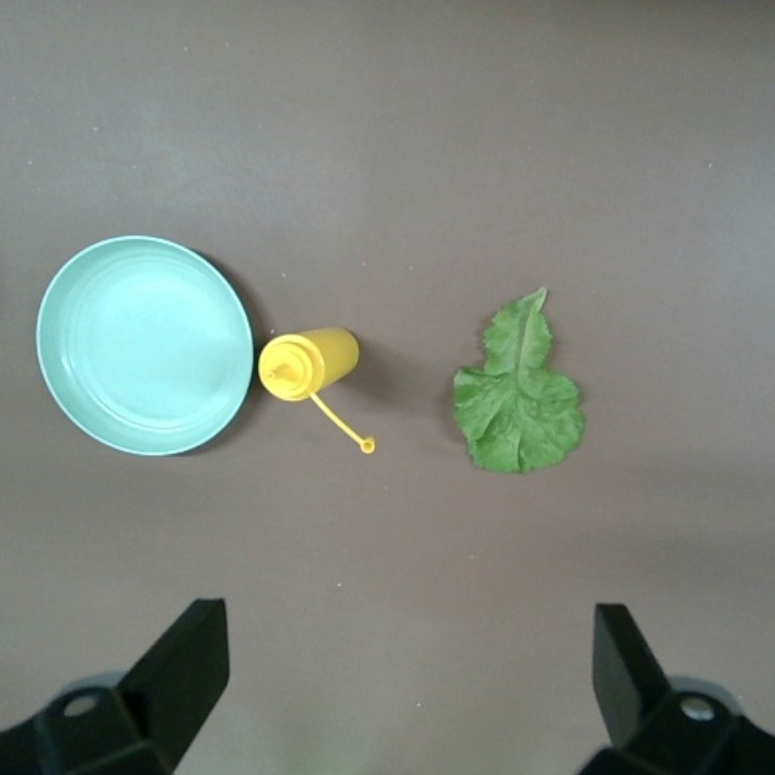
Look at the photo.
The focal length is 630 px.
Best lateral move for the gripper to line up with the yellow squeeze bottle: left.
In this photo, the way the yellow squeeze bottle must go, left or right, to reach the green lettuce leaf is right.
